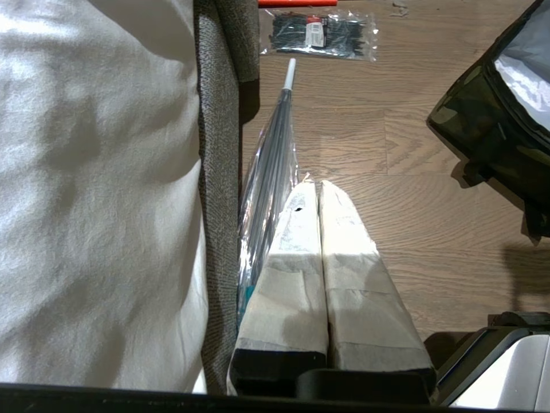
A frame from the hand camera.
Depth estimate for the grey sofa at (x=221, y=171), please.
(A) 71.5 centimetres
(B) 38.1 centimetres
B
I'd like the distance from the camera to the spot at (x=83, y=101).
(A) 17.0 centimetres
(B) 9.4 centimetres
A
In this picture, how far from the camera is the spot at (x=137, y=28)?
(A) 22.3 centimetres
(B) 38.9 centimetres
A
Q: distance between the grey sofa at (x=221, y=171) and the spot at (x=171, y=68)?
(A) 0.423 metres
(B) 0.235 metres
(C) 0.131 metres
C
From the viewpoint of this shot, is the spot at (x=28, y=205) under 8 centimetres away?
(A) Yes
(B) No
B
